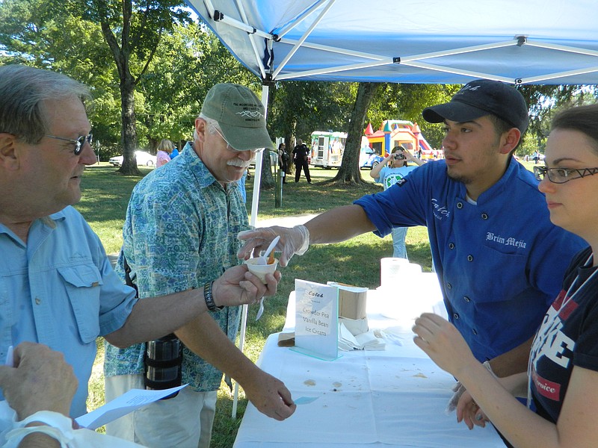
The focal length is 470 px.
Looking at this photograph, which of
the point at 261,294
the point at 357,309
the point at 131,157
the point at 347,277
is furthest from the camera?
the point at 131,157

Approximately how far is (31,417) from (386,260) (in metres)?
2.52

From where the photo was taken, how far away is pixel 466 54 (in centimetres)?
396

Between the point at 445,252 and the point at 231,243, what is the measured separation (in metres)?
1.01

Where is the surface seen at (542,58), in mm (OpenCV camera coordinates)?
(2006, -1365, 3904)

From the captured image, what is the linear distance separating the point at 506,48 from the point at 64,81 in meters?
3.41

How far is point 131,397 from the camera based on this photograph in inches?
50.3

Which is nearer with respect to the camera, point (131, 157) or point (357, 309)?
point (357, 309)

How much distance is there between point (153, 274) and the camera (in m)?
1.79

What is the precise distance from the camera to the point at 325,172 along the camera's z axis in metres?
32.8

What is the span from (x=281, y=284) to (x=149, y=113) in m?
33.3

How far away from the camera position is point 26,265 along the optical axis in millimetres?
1444

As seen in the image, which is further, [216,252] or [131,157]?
[131,157]

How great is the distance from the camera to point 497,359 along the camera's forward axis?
1925 millimetres

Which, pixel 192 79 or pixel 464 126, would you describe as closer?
pixel 464 126

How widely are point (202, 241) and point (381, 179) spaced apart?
628 cm

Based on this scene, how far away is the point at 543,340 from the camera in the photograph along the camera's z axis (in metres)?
1.35

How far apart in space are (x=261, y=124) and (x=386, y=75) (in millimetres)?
2552

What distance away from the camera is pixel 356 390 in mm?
2055

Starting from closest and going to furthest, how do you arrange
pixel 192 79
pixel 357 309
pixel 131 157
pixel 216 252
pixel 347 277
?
pixel 216 252 < pixel 357 309 < pixel 347 277 < pixel 192 79 < pixel 131 157

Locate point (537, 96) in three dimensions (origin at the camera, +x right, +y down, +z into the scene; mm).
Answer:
(6836, -3659, 13594)

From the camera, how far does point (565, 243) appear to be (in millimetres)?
1809

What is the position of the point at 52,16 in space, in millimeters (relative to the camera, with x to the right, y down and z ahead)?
(-10851, -9139, 20859)
